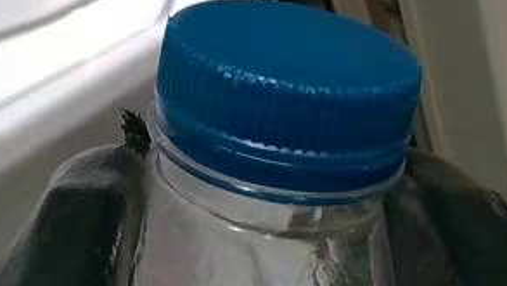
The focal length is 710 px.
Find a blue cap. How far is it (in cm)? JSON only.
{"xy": [293, 97], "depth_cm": 6.8}
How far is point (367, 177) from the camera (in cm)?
7.2
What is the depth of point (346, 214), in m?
0.074
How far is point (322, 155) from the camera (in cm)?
6.9
